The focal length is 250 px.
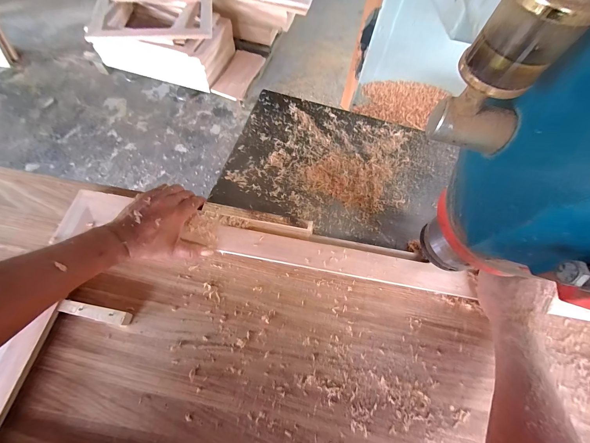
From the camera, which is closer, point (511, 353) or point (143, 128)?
point (511, 353)

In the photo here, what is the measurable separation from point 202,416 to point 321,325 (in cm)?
19.7

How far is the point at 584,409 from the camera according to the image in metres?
0.349

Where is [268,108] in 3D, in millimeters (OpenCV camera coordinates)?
(-58, -252, 553)

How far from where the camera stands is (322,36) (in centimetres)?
198.8

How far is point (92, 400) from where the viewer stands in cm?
33.2

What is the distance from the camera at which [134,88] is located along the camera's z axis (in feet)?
5.606

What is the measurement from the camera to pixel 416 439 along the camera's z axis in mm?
330

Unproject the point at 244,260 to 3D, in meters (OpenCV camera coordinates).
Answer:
(-0.083, 0.064, 0.410)

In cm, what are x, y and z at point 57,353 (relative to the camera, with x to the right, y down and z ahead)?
(-33.4, 18.5, 34.8)

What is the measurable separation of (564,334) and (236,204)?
576 millimetres

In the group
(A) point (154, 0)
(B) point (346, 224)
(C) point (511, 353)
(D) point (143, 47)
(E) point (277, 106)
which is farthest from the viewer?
(A) point (154, 0)

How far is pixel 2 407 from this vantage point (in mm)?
308

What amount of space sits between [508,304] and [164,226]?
1.639 ft

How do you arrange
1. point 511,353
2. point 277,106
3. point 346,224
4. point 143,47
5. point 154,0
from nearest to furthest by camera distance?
point 511,353
point 346,224
point 277,106
point 143,47
point 154,0

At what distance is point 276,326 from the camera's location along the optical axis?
37.4 cm

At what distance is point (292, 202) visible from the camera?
0.472 metres

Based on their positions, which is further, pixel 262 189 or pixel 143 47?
pixel 143 47

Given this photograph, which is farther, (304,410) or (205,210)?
(205,210)

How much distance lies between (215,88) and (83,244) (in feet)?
5.035

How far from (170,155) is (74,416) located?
1.470m

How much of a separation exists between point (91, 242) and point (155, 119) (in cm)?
164.7

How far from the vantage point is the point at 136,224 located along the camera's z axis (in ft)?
1.182
